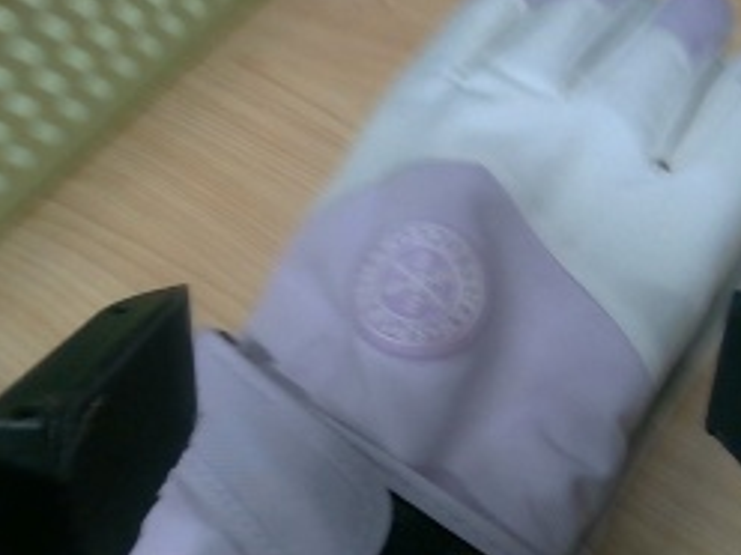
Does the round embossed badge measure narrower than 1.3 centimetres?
No.
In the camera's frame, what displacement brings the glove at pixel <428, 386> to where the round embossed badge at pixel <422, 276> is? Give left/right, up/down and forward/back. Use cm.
Left by 0.1 centimetres / up by 2.2 centimetres / forward by 0.5 centimetres.
